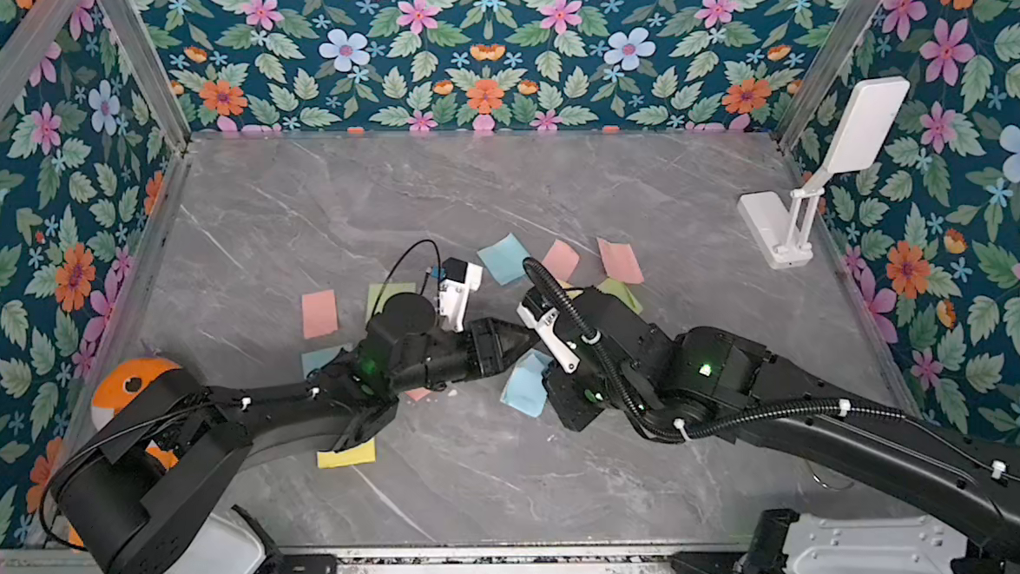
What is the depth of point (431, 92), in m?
1.196
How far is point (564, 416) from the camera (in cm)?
65.3
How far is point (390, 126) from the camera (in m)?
1.255
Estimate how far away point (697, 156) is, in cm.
119.7
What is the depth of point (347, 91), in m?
1.185
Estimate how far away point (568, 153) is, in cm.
120.9
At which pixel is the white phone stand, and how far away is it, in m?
(777, 226), 1.062 m
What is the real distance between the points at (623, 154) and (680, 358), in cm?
71.3
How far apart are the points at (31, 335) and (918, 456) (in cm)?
98.4
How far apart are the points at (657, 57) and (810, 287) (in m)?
0.456
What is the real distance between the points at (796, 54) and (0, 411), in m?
1.334
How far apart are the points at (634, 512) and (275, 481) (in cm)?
46.4
